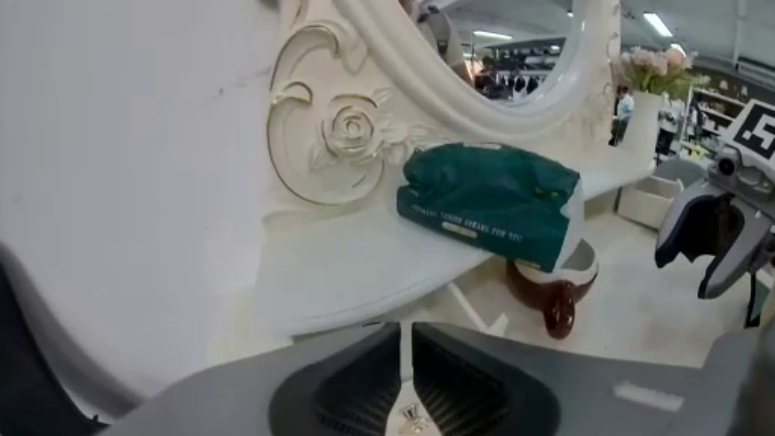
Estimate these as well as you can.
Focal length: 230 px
the dark green soft pack seen at (492, 199) real width	0.085 metres
the tiny metal knob seen at (410, 415) depth (from camera)	0.127 metres
